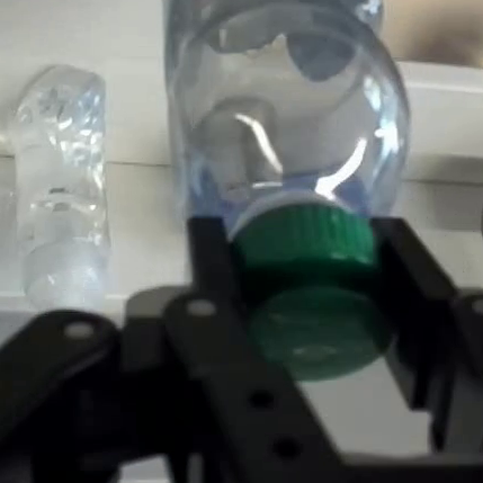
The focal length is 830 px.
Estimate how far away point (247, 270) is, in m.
0.152
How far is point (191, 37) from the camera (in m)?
0.187
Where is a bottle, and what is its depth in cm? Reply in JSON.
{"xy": [55, 127], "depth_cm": 46.8}
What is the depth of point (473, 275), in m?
0.560
